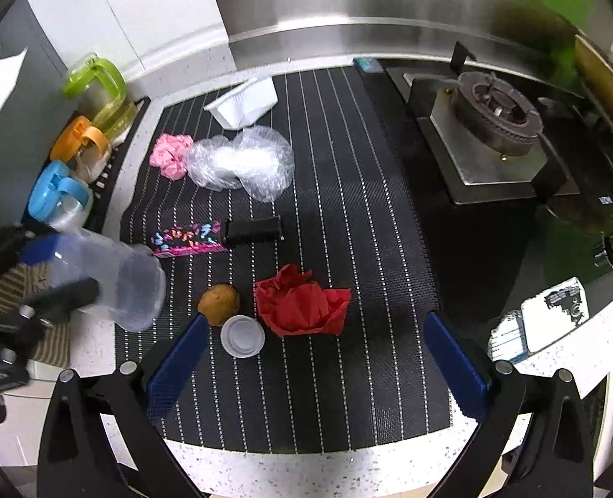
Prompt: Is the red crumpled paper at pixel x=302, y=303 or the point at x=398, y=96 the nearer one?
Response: That's the red crumpled paper at pixel x=302, y=303.

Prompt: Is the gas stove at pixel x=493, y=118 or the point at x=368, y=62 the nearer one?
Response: That's the gas stove at pixel x=493, y=118.

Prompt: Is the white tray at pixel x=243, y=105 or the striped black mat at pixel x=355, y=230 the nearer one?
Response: That's the striped black mat.

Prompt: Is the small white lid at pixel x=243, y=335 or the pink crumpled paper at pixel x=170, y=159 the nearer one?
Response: That's the small white lid.

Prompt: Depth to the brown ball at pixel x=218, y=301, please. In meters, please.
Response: It's 0.18 m away.

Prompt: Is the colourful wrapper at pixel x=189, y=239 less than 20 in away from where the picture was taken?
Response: Yes.

